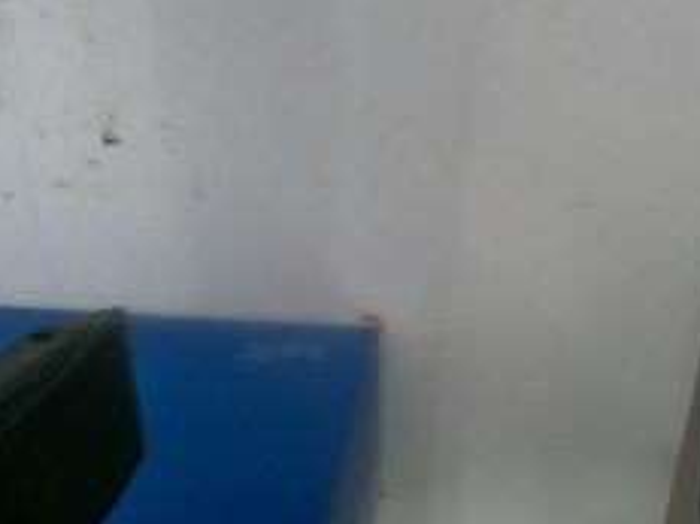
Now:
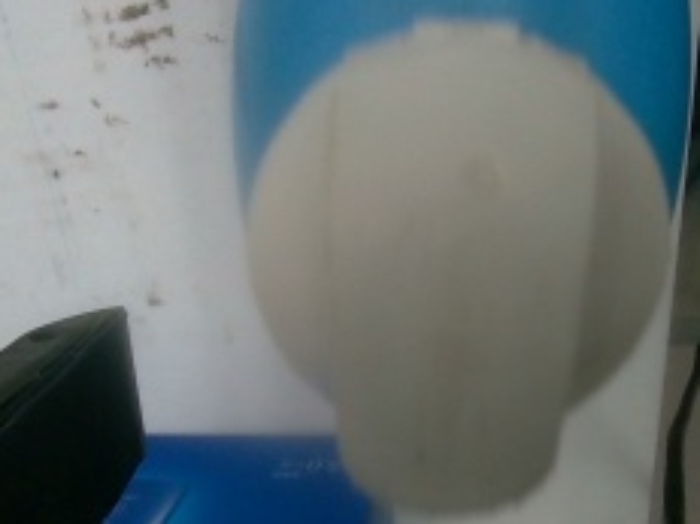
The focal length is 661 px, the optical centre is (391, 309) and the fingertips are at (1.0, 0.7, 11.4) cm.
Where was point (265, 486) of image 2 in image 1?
[233, 372]
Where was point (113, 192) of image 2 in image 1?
out of view
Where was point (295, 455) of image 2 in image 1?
[271, 338]
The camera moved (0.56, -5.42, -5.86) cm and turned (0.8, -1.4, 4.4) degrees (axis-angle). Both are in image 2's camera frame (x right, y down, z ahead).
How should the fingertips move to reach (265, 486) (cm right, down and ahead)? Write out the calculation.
In image 1: (233, 372)
Lens distortion: small
Without the rotation = (233, 372) rotated by (-0.8, 1.4, -4.4) degrees = (255, 392)
Disparity in y = 392 - 486 = -94 px
Pixels from centre = 392 - 309 = 83 px
Depth = (focal length × move down - pixels from centre × move ahead) / disparity = (661 × (-5.42) - 83 × (-5.86)) / (-94) = (-3582.62 - (-486.38)) / (-94) = -3096.24 / (-94) = 32.9 cm
Right of the camera = (x - centre x) × depth / focal length = (265 - 391) × 32.9 / 661 = -6.3 cm
Down from the camera = (y - centre y) × depth / focal length = (486 - 309) × 32.9 / 661 = 8.8 cm
From the fingertips = (right, down, depth) - fingertips = (-6.3, 8.8, 32.9) - (1.0, 0.7, 11.4) = (-7.3, 8.1, 21.5) cm
Between the fingers? no
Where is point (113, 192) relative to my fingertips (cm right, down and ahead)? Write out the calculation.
In image 1: out of view, so can't triangulate
Estimated depth ≈ 31.7 cm
Right of the camera = (x - centre x) × depth / focal length = (113 - 391) × 31.7 / 661 = -13.3 cm
Down from the camera = (y - centre y) × depth / focal length = (192 - 309) × 31.7 / 661 = -5.6 cm
From the fingertips = (right, down, depth) - fingertips = (-13.3, -5.6, 31.7) - (1.0, 0.7, 11.4) = (-14.3, -6.3, 20.3) cm
Between the fingers? no
